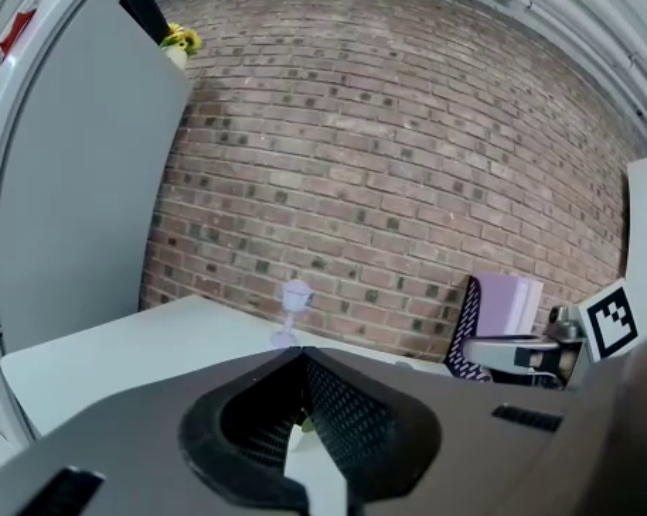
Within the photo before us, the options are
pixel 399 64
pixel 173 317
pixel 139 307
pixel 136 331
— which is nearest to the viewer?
pixel 136 331

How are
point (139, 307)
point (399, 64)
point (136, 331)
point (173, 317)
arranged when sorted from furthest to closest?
1. point (139, 307)
2. point (399, 64)
3. point (173, 317)
4. point (136, 331)

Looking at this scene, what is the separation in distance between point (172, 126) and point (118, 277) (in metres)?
0.548

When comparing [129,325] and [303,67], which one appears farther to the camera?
[303,67]

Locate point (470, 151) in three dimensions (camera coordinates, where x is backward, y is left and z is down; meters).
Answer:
(-0.631, -0.528, -0.359)

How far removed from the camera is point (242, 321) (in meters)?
0.620

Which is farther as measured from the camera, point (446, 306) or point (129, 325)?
point (446, 306)

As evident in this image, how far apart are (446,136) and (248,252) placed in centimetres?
78.9

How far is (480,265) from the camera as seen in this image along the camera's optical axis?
2.174 ft

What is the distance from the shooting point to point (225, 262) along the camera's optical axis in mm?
674

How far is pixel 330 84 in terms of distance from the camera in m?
0.619

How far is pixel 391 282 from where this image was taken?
672 mm

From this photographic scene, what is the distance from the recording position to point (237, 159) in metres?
0.647

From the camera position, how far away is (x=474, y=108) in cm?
61.5

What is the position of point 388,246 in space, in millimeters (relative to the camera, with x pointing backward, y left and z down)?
(-663, -205, -34)

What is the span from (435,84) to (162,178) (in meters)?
1.110

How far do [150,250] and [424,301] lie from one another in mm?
1008

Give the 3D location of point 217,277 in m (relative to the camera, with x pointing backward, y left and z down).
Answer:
(-0.679, 0.362, 0.073)

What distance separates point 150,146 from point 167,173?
0.558 feet

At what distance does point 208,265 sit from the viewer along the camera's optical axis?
0.676 meters

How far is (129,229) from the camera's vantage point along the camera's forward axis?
0.511 meters

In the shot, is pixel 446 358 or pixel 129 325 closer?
pixel 129 325

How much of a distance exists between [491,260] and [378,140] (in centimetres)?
56.8
